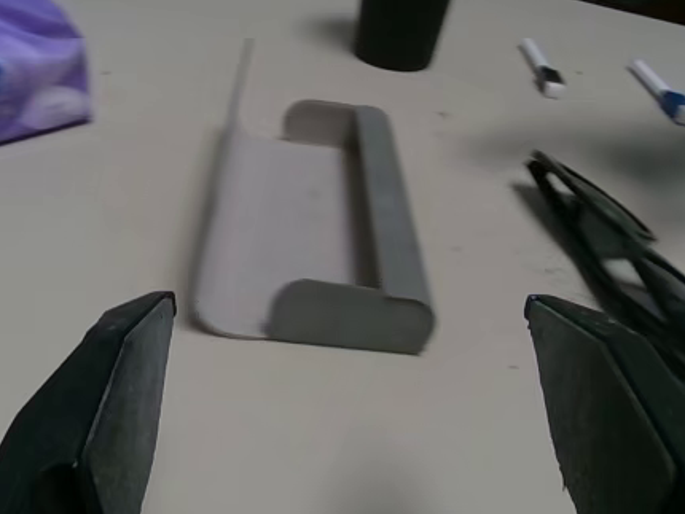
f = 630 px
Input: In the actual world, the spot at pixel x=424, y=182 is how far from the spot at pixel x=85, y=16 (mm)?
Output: 295
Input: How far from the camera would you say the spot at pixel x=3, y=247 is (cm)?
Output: 22.9
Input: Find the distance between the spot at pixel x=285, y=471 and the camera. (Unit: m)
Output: 0.175
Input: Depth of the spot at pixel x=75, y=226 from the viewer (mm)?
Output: 247
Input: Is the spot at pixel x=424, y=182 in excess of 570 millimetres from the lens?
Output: no
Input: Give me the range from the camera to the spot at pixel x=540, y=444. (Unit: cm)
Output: 19.9
